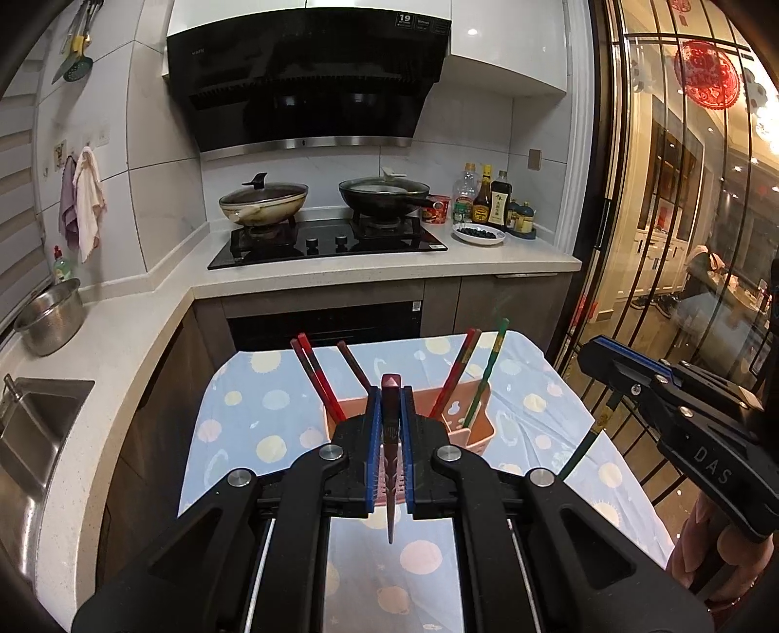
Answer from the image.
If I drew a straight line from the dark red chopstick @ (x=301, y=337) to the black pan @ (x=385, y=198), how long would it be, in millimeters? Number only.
762
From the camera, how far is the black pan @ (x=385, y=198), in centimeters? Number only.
91.5
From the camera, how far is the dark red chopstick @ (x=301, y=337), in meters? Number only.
0.268
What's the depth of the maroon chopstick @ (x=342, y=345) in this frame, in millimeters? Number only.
280
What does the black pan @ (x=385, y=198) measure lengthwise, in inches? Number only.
11.2
